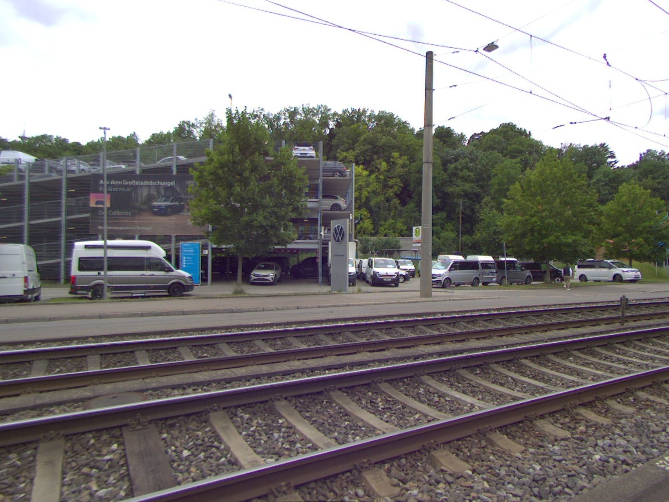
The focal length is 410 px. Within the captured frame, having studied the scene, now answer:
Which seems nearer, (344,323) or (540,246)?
(344,323)

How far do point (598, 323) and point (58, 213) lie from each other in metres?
31.2

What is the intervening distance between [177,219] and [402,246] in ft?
146

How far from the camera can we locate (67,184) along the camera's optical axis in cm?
3058

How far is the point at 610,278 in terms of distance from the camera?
33939 millimetres

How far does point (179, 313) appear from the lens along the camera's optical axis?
11.1 metres

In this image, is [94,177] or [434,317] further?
[94,177]

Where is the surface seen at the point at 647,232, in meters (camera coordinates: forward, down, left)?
(35.24, -1.50, -26.23)

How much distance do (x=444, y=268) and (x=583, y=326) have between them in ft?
67.3

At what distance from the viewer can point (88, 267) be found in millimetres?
19920

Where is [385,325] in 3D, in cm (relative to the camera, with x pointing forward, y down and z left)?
(892, 154, -109)

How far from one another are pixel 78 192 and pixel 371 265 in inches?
966

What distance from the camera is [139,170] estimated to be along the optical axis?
2962 cm

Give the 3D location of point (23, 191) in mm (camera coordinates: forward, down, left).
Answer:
(30877, -4342, 23774)

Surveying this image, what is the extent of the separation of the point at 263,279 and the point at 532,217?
64.2 ft

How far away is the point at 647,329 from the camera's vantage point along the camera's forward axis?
27.1 ft

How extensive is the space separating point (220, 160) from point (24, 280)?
30.0 feet

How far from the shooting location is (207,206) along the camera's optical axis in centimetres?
1749

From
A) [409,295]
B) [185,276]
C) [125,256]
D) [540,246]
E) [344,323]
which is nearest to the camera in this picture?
[344,323]

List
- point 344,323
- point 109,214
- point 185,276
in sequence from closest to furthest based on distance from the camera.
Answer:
point 344,323 < point 185,276 < point 109,214

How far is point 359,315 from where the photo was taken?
9.73 metres

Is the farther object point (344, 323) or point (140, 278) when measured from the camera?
point (140, 278)

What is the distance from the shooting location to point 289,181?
19.1m
